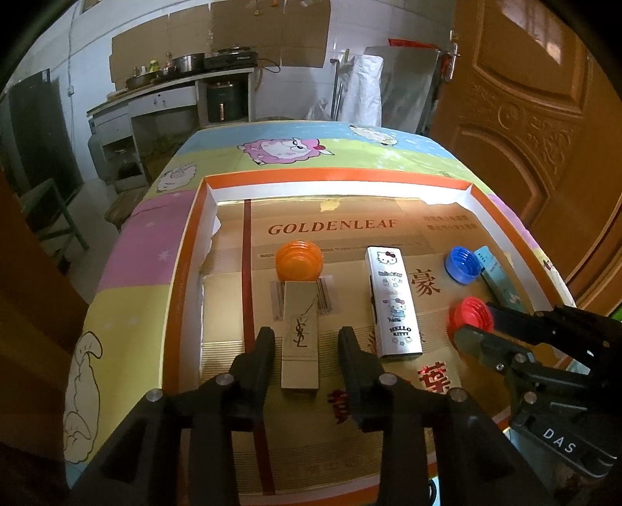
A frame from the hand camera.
direct distance the spot at column 316, row 161–the spot at column 320, row 155 (centimetres): 2.1
viewer distance to the spot at column 320, row 155 (centimetres): 29.7
estimated 3D distance, the spot at column 280, row 432 to the spot at column 315, row 335 (centimetres): 5.4
measured depth of the spot at column 441, row 273 (centimetres): 16.7
the spot at column 316, row 161 depth (centimetres): 28.5
nearest pick (the spot at column 292, row 181, the spot at column 114, row 362): spot at column 114, row 362
